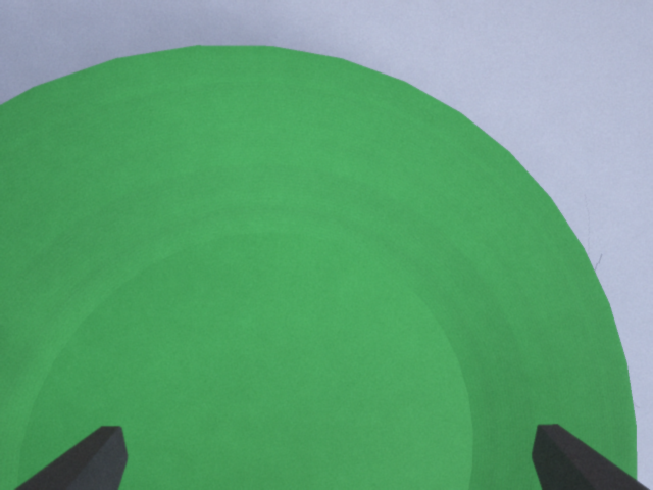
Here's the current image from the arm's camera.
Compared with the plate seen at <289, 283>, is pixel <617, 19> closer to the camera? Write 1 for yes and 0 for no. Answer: 0
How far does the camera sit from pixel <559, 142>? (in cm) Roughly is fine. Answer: 20
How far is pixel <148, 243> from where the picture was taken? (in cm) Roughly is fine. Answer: 14
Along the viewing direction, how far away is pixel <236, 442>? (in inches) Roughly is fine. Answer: 6
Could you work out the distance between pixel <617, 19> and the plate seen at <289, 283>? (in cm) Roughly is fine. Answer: 18
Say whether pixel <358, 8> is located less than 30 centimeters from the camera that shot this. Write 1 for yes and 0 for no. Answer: 1
